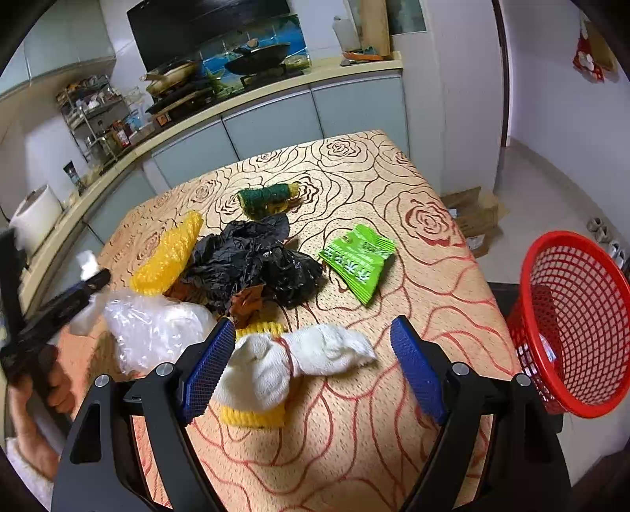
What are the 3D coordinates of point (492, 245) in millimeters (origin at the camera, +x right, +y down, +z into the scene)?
(860, -62, 928)

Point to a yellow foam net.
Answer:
[251, 417]

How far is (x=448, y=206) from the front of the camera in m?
0.881

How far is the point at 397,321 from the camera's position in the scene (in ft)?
0.365

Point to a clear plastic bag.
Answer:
(153,327)

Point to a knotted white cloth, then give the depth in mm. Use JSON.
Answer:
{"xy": [310, 354], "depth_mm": 122}

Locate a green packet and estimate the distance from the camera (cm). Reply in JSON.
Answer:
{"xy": [357, 260], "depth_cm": 17.6}

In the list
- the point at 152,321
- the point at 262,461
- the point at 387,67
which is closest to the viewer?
the point at 262,461

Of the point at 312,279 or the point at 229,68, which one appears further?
the point at 229,68

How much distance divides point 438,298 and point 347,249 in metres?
0.081

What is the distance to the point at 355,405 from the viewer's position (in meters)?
0.132

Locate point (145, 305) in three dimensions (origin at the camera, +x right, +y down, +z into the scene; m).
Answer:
(-0.125, 0.035, 0.148)

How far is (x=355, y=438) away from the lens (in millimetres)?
117

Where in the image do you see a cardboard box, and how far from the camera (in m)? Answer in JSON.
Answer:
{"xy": [476, 221], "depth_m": 0.779}

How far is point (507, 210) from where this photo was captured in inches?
29.72

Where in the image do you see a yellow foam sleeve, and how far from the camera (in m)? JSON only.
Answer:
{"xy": [170, 256], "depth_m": 0.154}

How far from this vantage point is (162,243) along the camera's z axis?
0.177 meters

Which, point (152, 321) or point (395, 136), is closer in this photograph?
point (152, 321)

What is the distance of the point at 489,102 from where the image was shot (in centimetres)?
56.3

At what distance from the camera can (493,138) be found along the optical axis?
67.0cm

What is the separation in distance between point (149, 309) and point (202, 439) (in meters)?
0.106

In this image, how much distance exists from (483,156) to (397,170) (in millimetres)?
781

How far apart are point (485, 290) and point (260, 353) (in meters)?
0.170
